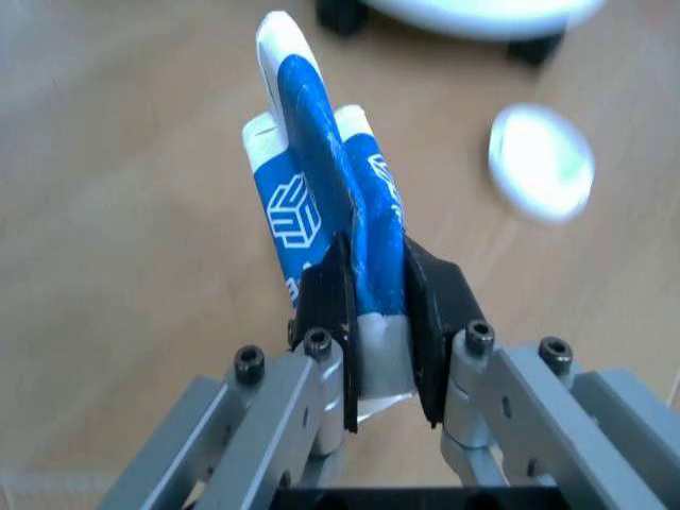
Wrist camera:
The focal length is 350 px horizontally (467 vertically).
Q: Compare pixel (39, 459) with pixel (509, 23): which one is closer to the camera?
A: pixel (39, 459)
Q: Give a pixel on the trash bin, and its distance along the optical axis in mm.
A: not visible
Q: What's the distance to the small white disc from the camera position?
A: 348 millimetres
